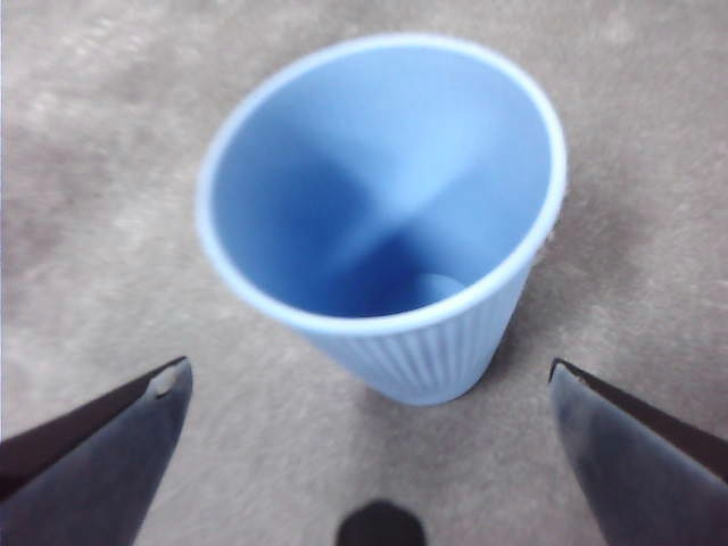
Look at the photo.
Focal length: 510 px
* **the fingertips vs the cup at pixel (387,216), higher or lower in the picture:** lower
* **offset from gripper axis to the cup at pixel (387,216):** 5 mm right; 27 mm up
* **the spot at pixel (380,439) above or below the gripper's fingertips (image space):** below
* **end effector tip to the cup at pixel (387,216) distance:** 60 mm
